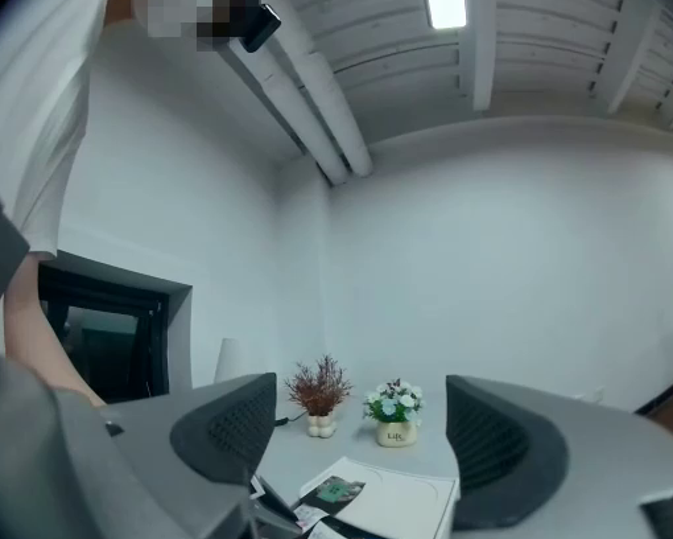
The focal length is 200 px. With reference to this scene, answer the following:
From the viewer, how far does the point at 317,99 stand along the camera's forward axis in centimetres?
97.3

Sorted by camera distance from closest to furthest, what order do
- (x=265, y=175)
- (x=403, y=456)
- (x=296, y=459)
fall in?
(x=403, y=456), (x=296, y=459), (x=265, y=175)

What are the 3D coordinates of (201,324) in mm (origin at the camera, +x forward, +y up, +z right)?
(822, -246, -635)

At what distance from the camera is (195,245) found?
89.4cm

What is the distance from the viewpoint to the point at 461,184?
117.7cm

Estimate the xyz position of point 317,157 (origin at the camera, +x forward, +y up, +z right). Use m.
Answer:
(1.412, 0.846, -0.155)

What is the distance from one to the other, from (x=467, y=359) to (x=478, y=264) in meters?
0.575

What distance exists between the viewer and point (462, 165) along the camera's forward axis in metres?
1.197

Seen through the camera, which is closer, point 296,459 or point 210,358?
point 296,459

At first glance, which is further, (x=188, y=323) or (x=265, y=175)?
(x=265, y=175)

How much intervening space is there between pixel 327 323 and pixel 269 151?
1474 millimetres

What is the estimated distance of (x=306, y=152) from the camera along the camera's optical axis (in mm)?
1614

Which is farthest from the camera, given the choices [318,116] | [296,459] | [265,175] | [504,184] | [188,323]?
[265,175]

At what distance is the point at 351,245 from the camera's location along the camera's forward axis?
1450 mm

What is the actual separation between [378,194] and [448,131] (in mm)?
791

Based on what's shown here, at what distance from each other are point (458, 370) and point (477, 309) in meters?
0.376

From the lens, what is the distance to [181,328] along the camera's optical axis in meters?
0.804

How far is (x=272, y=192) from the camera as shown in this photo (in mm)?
1573

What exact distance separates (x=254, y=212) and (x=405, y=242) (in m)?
1.061

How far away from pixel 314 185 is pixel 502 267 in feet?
4.635

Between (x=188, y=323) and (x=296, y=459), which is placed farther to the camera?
(x=188, y=323)

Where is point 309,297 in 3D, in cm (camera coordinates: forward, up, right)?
(124.6, -17.9, -17.3)

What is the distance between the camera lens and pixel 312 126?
115.4 centimetres
